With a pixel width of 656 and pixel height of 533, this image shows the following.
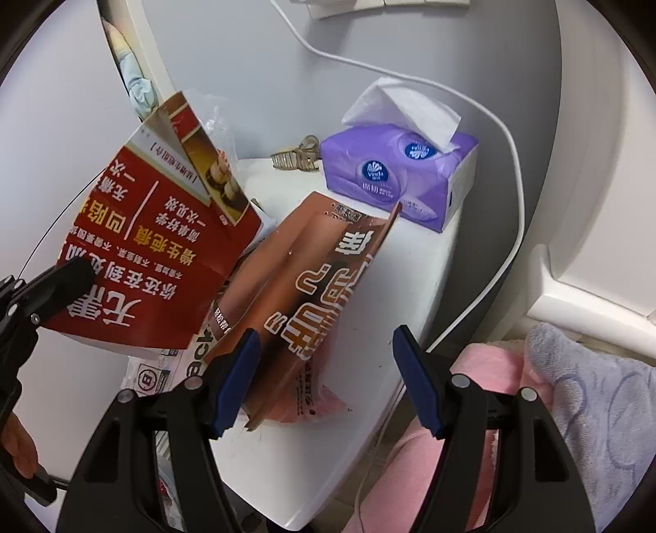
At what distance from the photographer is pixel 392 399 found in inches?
5.57

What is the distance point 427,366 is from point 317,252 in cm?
11.2

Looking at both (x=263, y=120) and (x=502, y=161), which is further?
(x=263, y=120)

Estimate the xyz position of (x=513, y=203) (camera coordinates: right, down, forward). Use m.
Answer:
(0.229, -0.084, 0.234)

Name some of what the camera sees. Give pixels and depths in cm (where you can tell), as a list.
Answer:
- brown snack bag [312,295]: 15.4 cm
- white charger cable [522,220]
- red leaflet [156,246]: 11.0 cm
- white bedside table [369,431]: 12.6 cm
- purple tissue pack [398,172]: 18.8 cm

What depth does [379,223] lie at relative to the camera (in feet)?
0.53

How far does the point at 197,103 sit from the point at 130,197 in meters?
0.22

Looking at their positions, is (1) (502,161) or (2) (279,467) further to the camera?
(1) (502,161)

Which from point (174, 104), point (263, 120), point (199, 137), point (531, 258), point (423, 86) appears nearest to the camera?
point (174, 104)

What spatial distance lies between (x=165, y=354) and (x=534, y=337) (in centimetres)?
28.3

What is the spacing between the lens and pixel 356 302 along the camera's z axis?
0.593 feet

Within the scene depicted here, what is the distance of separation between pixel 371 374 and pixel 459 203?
0.17 metres

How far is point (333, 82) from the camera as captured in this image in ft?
0.80

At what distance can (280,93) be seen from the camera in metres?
0.28

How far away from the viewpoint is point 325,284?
155 mm

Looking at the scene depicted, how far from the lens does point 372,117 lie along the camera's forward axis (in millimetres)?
200

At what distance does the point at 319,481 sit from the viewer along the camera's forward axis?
0.355 feet

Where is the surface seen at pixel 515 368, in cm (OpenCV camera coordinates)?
(14.1, 7.1, 13.6)
